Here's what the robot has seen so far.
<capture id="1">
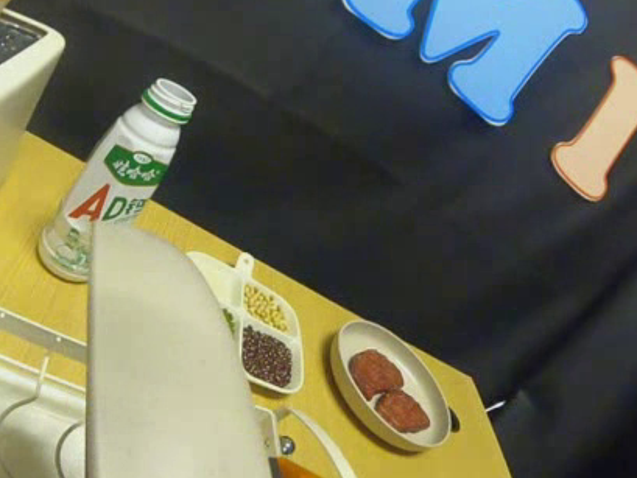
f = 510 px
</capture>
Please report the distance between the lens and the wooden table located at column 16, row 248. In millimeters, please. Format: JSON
{"result_mm": 358}
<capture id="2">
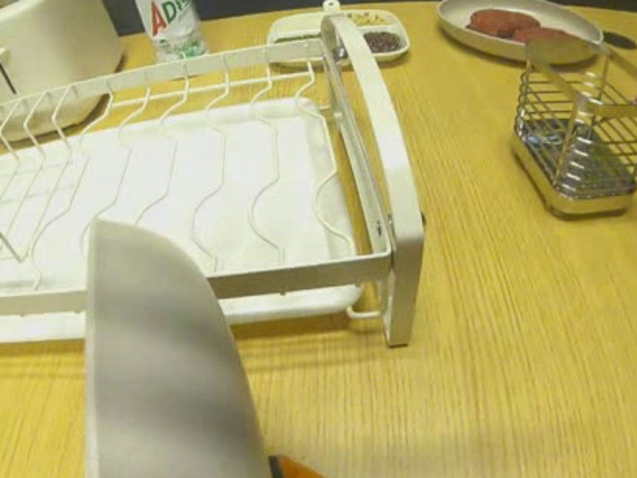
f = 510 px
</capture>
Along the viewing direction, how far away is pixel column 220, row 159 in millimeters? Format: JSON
{"result_mm": 385}
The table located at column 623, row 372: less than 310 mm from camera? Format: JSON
{"result": true}
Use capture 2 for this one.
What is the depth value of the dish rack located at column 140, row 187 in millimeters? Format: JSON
{"result_mm": 370}
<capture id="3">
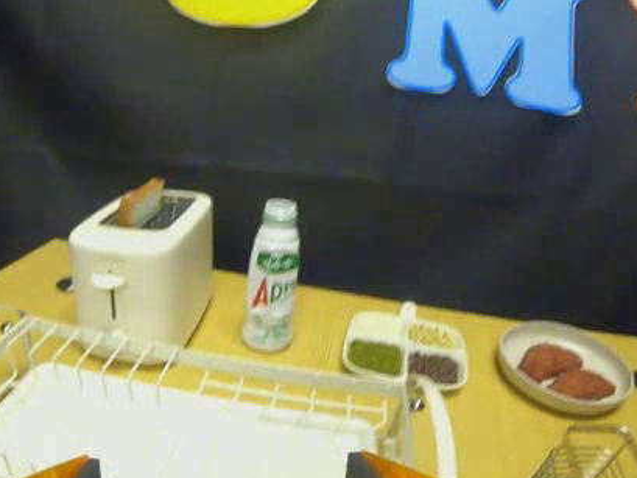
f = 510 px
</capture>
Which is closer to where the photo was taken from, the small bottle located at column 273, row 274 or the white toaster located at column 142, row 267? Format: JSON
{"result": "white toaster"}
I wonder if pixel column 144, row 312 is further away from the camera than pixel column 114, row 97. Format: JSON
{"result": false}
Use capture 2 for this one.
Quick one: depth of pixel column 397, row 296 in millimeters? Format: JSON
{"result_mm": 206}
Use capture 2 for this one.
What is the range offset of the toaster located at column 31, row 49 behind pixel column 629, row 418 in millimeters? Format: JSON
{"result_mm": 193}
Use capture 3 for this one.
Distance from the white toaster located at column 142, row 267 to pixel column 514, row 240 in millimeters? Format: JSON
{"result_mm": 662}
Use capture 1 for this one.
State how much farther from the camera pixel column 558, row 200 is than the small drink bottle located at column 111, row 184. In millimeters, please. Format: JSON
{"result_mm": 567}
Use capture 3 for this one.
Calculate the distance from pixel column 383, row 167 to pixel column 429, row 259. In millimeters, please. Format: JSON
{"result_mm": 199}
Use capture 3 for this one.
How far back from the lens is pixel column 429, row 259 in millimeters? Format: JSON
{"result_mm": 886}
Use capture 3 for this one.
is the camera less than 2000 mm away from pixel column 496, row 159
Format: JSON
{"result": true}
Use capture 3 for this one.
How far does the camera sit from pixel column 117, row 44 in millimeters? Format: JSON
{"result_mm": 794}
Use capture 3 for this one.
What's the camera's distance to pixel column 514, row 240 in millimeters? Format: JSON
{"result_mm": 873}
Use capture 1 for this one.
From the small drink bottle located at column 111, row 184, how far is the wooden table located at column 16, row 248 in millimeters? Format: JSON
{"result_mm": 117}
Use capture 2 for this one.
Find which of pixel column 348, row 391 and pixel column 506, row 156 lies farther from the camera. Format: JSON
{"result": "pixel column 506, row 156"}
